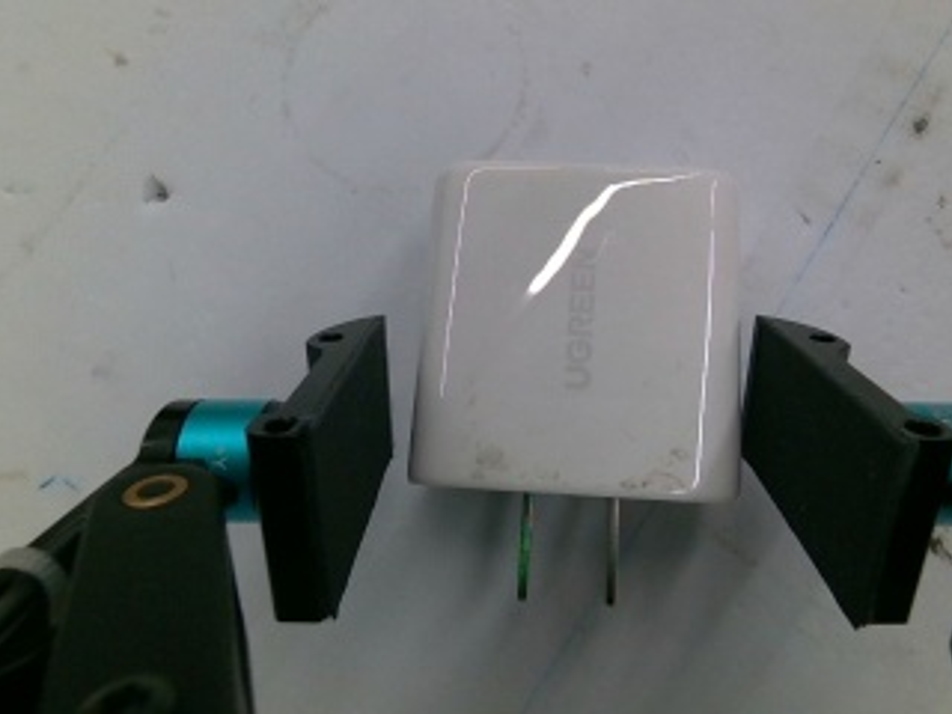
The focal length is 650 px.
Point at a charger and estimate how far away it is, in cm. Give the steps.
Pixel: (575, 328)
Edges: (417, 377), (738, 389)
Span in pixels = √((738 - 417)² + (389 - 377)²) = 321 px
Physical span ≈ 4.3 cm
Distance = focal length × physical span / span in pixels = 650 × 4.3 / 321 = 8.7 cm
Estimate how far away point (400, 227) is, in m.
0.124
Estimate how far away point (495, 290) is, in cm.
9.4
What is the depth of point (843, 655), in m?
0.105
